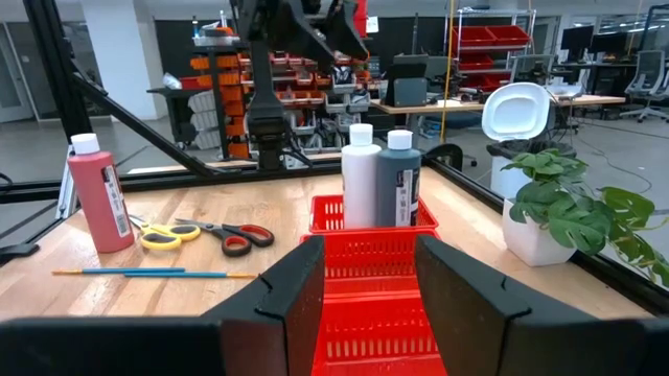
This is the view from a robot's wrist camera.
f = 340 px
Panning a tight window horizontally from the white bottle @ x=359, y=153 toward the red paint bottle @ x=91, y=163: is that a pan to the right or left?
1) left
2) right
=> 1)
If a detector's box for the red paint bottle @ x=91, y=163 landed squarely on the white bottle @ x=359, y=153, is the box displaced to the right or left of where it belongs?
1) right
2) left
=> 1)
